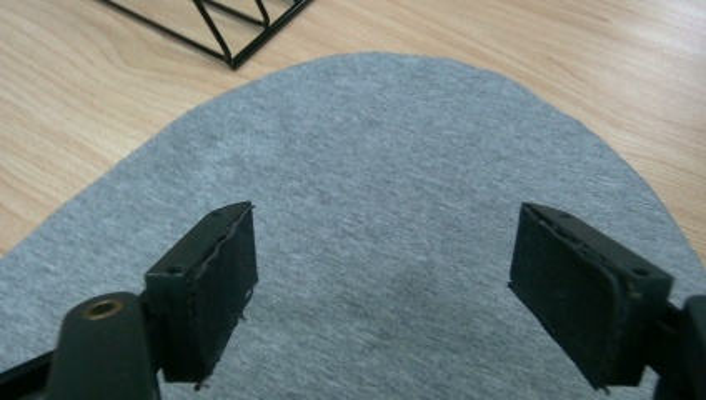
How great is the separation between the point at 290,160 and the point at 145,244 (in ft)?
0.214

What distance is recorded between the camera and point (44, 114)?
169 millimetres

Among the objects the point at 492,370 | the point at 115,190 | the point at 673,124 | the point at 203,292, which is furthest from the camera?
the point at 673,124

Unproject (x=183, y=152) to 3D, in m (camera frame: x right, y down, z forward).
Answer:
(-0.073, -0.020, 0.156)

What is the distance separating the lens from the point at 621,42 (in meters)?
0.218

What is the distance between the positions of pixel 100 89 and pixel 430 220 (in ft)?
0.564

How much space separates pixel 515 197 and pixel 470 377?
0.250ft

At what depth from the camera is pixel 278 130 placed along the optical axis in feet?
0.540

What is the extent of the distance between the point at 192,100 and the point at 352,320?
131 millimetres

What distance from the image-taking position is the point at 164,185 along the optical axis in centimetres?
14.9

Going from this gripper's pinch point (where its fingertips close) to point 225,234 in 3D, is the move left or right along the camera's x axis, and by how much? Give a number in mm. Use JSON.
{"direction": "left", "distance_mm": 36}

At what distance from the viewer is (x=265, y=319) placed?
0.416 feet

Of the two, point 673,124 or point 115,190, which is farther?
point 673,124

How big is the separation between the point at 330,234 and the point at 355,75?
8.7 cm

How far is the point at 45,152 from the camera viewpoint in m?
0.159

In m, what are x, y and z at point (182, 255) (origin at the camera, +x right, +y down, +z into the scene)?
(-0.032, 0.011, 0.069)

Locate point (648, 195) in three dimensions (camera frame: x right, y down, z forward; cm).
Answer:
(12.8, -0.2, 15.6)

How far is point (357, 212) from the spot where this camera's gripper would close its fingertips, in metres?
0.037

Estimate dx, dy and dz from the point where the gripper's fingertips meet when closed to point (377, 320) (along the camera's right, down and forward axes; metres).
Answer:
(0.000, 0.037, 0.016)

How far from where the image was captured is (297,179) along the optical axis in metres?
0.155

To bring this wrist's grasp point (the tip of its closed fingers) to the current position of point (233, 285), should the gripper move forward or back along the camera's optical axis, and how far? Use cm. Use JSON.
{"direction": "back", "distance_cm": 3.2}

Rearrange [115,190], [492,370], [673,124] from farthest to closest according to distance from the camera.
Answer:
[673,124] → [115,190] → [492,370]

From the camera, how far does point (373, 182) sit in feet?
0.513

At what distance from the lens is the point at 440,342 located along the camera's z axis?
0.127 m

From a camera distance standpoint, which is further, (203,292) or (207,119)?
(207,119)

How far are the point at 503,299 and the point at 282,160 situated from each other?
0.105 m
